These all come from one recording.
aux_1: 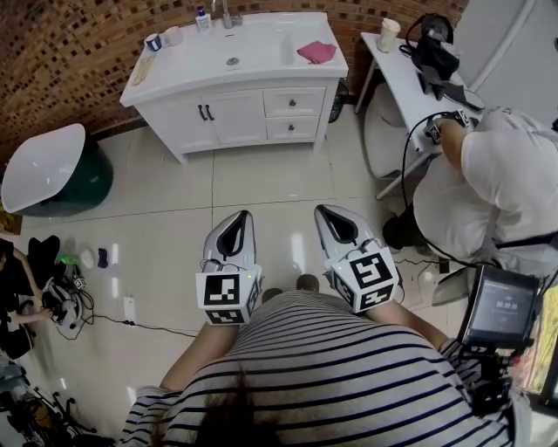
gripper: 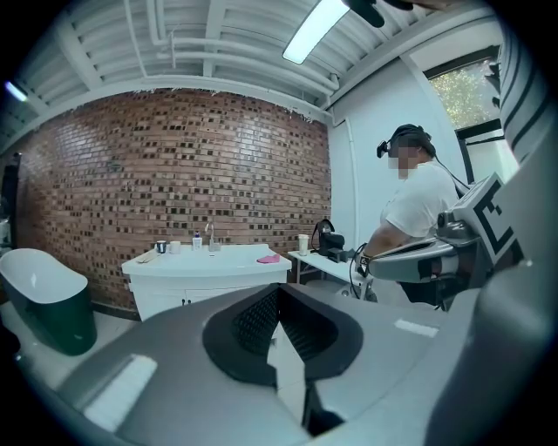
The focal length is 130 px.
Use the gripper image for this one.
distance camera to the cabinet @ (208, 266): 69cm
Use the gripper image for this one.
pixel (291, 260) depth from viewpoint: 142cm
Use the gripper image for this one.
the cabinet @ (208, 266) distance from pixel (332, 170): 174cm
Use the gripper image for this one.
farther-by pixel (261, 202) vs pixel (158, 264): 66cm
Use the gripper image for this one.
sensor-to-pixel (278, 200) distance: 134cm
